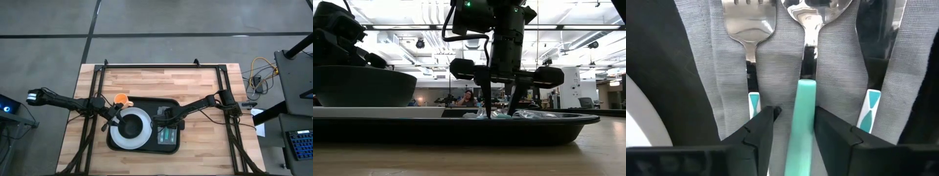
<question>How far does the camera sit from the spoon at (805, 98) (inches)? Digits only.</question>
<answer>3.7</answer>
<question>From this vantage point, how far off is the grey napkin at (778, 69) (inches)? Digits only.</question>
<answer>3.8</answer>
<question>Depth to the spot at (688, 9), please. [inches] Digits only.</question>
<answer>3.5</answer>
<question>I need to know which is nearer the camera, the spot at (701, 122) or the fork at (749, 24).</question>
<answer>fork at (749, 24)</answer>
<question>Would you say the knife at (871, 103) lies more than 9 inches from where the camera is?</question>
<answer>no</answer>
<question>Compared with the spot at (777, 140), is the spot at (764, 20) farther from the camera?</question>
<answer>no</answer>
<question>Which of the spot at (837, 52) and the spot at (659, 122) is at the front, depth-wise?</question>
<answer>spot at (837, 52)</answer>
